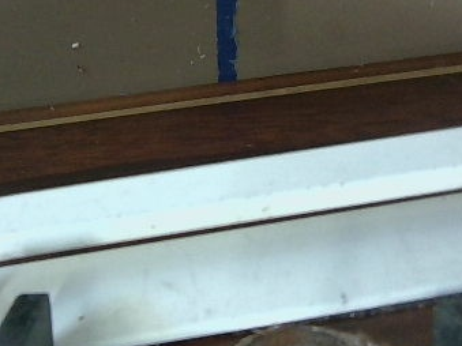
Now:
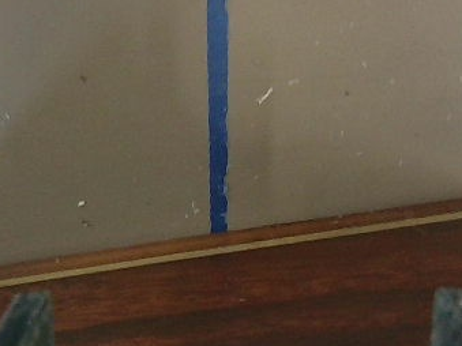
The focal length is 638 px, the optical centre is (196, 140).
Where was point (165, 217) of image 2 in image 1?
[168, 62]
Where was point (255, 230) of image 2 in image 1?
[266, 80]
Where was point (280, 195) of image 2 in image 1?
[294, 39]
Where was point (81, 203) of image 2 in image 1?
[74, 45]
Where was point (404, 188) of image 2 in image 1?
[433, 34]
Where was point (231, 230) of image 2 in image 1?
[240, 79]
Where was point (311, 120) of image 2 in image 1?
out of view
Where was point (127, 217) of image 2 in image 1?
[126, 61]
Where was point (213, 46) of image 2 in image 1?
out of view
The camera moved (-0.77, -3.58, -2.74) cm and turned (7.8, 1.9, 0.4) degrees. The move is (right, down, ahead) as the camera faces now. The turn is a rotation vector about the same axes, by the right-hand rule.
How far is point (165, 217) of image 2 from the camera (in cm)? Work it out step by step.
Same point in image 1: (168, 62)
Lens distortion: small
Without the rotation = (168, 62) rotated by (-7.8, -1.9, -0.4) degrees = (147, 149)
Parallax in y = 149 - 217 = -68 px
Pixels from centre = 149 - 140 = 9 px
Depth = (focal length * move down - pixels from centre * move ahead) / parallax = (638 * (-3.58) - 9 * (-2.74)) / (-68) = (-2284.04 - (-24.66)) / (-68) = -2259.38 / (-68) = 33.2 cm
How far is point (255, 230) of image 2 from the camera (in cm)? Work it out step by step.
Same point in image 1: (266, 80)
Lens distortion: small
Without the rotation = (266, 80) rotated by (-7.8, -1.9, -0.4) degrees = (244, 167)
Parallax in y = 167 - 230 = -63 px
Pixels from centre = 167 - 140 = 27 px
Depth = (focal length * move down - pixels from centre * move ahead) / parallax = (638 * (-3.58) - 27 * (-2.74)) / (-63) = (-2284.04 - (-73.98)) / (-63) = -2210.06 / (-63) = 35.1 cm
